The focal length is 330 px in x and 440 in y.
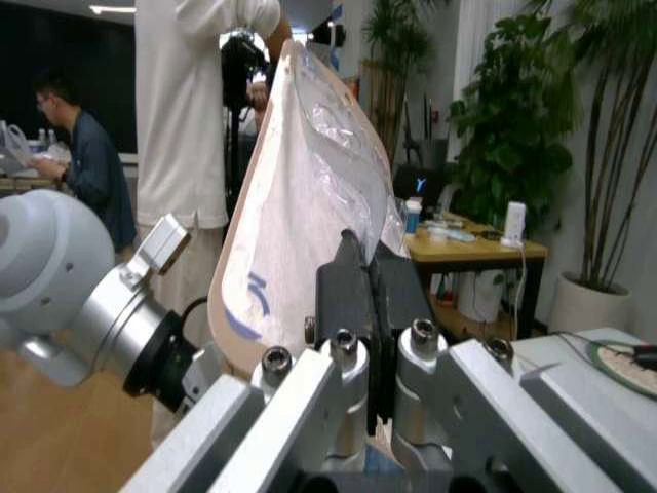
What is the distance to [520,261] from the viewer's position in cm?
159.9

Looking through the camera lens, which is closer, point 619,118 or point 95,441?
point 95,441

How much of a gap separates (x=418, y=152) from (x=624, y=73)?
5.706 ft

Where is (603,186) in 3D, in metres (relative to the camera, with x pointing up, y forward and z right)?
(0.291, 2.081, 1.750)

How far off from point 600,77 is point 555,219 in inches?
34.36

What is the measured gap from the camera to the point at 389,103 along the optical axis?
3722 mm

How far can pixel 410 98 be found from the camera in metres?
3.77

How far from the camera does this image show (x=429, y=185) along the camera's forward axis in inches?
74.28

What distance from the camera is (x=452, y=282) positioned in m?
2.99

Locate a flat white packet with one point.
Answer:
[304, 205]

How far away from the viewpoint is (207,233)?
3.494 feet

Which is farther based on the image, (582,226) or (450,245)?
(582,226)

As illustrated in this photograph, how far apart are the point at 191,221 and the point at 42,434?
1.22m

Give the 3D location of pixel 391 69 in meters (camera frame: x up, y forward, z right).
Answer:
(1.466, 3.632, 0.717)

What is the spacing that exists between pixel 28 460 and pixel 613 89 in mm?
3391

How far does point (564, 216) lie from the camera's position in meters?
2.58

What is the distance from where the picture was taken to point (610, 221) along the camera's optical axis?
220.9cm

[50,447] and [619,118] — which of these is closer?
[50,447]
